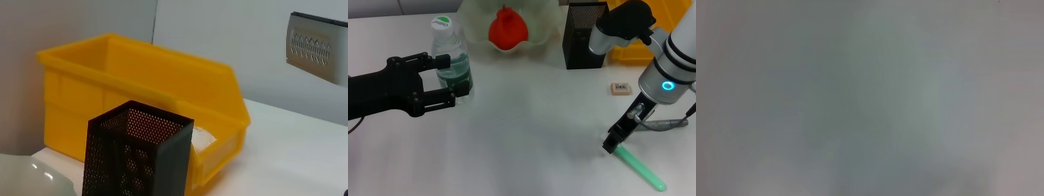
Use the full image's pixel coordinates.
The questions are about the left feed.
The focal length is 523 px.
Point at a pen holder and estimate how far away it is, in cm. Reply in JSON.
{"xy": [132, 179], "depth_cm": 44.2}
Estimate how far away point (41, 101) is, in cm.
66.8
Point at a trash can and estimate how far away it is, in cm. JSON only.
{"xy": [145, 100], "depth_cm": 53.0}
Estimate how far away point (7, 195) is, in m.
0.480
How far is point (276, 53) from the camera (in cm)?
88.3
